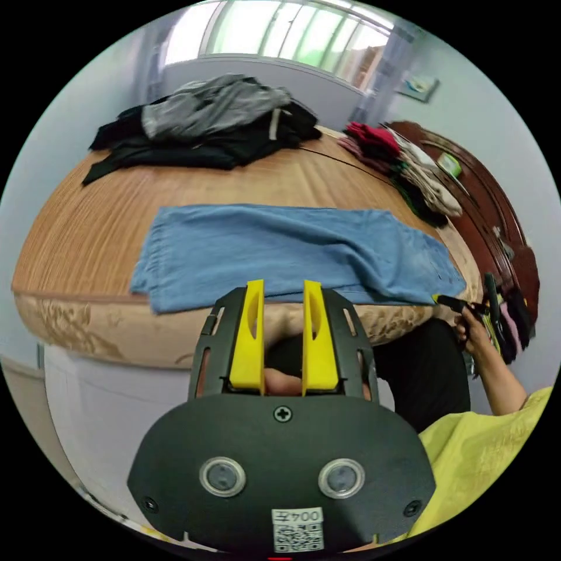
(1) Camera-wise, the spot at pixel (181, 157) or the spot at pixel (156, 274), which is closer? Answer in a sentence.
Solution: Of the spot at pixel (181, 157) and the spot at pixel (156, 274), the camera is closer to the spot at pixel (156, 274).
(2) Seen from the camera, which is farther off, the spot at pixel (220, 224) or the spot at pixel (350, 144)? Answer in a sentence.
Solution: Depth comparison of the spot at pixel (220, 224) and the spot at pixel (350, 144): the farther is the spot at pixel (350, 144).
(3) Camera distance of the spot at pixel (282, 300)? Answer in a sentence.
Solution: The distance from the camera to the spot at pixel (282, 300) is 0.400 metres.
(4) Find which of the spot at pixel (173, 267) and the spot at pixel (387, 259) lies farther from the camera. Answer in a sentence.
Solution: Comparing the spot at pixel (387, 259) and the spot at pixel (173, 267), the more distant object is the spot at pixel (387, 259).
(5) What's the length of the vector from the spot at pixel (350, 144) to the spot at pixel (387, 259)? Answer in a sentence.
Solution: A string stretched from the spot at pixel (350, 144) to the spot at pixel (387, 259) would measure 1.479 metres.
